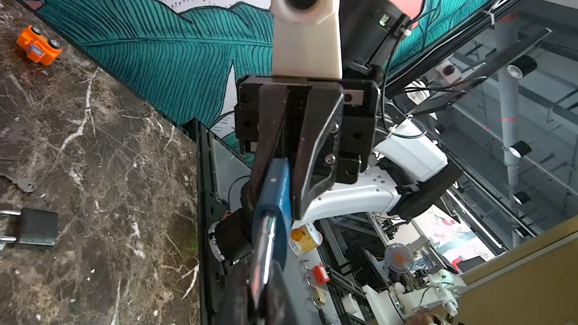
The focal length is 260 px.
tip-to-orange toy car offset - 10.6 inches left / 0.6 inches up / 11.5 inches forward.
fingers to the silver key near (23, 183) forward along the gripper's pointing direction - 5.7 inches.
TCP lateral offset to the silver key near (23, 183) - 8.6 inches left.
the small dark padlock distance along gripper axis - 4.3 inches.
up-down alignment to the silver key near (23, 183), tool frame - 2.9 inches down.
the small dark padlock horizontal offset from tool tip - 7.4 inches left.
